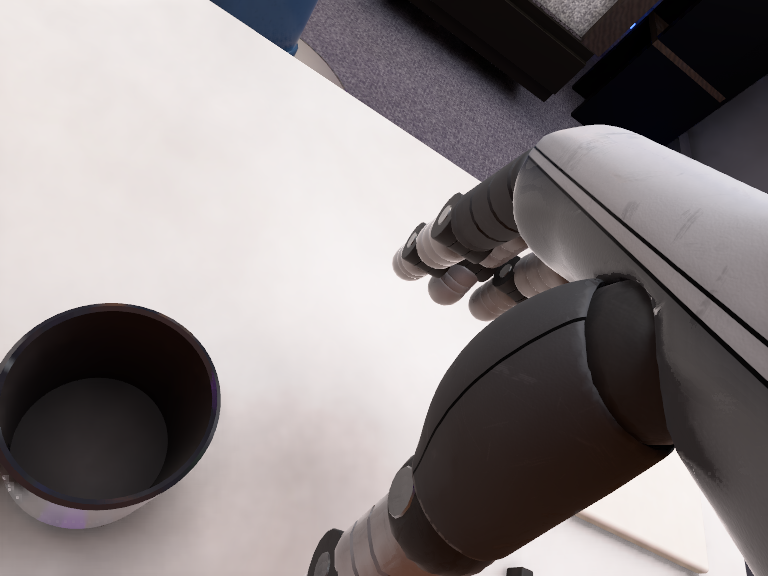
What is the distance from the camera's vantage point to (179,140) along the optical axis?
0.430m

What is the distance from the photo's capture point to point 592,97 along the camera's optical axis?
2439 mm

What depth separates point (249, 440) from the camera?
35.5cm

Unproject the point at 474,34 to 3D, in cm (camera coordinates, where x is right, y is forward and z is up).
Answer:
(34.1, 204.5, 95.5)

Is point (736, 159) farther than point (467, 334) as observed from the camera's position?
Yes

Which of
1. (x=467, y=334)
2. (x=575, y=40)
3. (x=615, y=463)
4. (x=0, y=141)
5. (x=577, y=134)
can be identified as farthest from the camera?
(x=575, y=40)

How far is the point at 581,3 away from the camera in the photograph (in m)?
1.914

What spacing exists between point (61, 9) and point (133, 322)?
1.044 ft

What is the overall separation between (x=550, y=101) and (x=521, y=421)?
8.711 feet

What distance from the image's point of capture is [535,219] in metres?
0.143

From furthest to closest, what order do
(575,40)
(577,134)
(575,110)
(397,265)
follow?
1. (575,110)
2. (575,40)
3. (397,265)
4. (577,134)

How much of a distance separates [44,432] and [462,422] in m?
0.276

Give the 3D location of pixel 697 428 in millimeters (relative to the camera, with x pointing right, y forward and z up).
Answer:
(47, 82, -21)

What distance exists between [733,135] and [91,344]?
2.869 meters

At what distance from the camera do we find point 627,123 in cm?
249.7

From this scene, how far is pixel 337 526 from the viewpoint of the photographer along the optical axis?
36.0 cm

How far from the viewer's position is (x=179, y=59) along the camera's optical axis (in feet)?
1.531

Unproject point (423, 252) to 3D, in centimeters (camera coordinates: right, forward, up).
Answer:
(1.8, 24.7, 1.6)

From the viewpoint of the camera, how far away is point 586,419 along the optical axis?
0.320ft

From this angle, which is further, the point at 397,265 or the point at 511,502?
the point at 397,265

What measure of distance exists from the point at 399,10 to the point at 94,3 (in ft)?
6.432

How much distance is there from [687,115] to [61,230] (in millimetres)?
2671

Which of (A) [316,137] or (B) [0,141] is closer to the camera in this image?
(B) [0,141]
